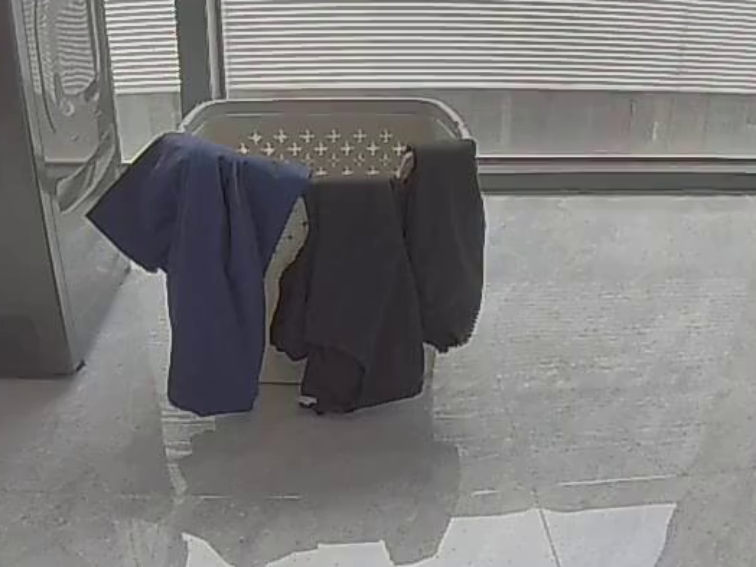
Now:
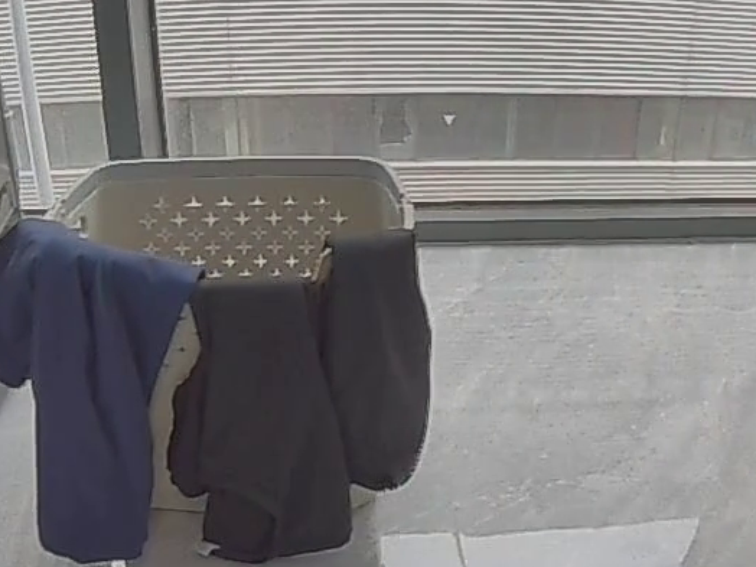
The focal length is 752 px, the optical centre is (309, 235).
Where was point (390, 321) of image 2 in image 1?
[457, 210]
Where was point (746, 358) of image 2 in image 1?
[729, 279]
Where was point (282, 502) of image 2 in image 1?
[371, 356]
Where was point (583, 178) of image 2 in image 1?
[587, 137]
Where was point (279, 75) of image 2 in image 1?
[326, 45]
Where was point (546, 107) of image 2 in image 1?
[555, 75]
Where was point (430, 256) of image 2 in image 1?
hidden
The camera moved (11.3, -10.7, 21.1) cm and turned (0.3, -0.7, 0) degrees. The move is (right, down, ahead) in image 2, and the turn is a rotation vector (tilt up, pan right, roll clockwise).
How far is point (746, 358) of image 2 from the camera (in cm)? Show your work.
Match in image 1: (729, 279)
Lens distortion: too large to triangulate
Estimated depth ≈ 107.8 cm
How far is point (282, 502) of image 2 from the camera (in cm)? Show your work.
Match in image 1: (371, 356)
Lens distortion: too large to triangulate
Estimated depth ≈ 72.5 cm
